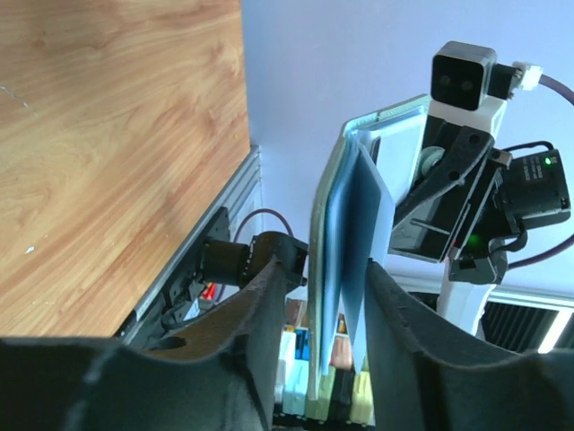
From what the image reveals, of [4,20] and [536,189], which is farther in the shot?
[536,189]

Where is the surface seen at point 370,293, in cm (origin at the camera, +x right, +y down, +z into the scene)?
(2.7, 2.4, 12.0)

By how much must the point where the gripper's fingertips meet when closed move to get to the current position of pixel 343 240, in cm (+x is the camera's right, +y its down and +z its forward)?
(0.8, -0.9, 0.9)

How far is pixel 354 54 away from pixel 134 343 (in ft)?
1.803

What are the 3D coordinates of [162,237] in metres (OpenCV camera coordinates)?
(-0.144, 0.026, 0.471)

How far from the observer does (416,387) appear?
0.064m

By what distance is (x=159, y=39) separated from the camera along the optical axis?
16.26 inches

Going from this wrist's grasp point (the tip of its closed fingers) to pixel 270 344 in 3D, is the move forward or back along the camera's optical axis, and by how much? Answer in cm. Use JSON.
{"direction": "back", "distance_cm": 4.4}

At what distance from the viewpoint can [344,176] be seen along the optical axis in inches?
5.79

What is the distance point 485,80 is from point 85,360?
302 mm

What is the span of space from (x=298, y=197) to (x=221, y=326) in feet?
2.533

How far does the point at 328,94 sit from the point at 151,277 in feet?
1.474

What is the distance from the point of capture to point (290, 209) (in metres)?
0.876

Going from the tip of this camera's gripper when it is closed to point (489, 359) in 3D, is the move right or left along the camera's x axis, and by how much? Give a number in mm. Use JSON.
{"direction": "right", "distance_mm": 20}

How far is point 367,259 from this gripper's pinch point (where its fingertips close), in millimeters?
17

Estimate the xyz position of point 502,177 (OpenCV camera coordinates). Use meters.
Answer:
(0.188, -0.034, 0.320)

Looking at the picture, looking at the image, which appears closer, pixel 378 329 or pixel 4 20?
pixel 378 329

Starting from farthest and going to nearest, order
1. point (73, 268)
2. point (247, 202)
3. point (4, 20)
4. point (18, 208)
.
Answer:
point (247, 202), point (73, 268), point (18, 208), point (4, 20)

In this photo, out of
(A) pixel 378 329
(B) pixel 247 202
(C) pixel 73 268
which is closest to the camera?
(A) pixel 378 329

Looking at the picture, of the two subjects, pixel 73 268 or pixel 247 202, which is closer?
pixel 73 268

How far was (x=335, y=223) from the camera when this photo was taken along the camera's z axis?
148mm

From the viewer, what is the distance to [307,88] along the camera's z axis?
0.713 metres

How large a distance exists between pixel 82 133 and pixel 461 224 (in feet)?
1.004

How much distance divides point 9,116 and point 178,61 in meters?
0.228

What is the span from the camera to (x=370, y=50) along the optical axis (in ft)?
2.137

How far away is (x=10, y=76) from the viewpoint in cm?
26.1

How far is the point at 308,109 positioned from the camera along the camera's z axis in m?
0.735
